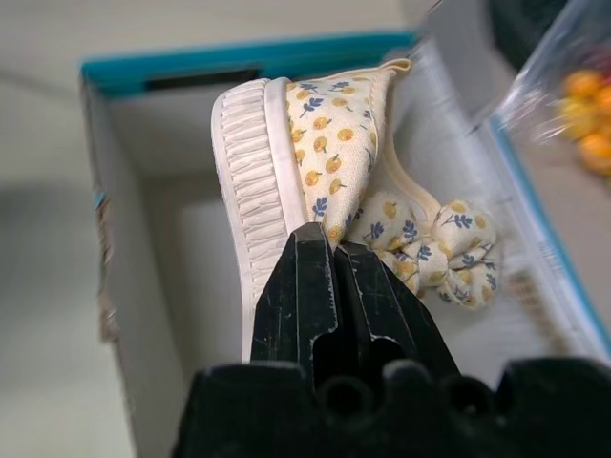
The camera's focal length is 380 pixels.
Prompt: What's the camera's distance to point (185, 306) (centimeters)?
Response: Approx. 19.2 centimeters

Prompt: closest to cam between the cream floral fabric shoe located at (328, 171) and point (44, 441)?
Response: The cream floral fabric shoe located at (328, 171)

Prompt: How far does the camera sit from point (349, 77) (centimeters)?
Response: Approx. 14.0 centimeters

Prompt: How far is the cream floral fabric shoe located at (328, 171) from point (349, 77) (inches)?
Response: Approx. 1.8 inches

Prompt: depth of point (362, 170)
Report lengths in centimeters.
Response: Approx. 11.3 centimeters

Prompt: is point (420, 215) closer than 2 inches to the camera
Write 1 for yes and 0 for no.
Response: 0

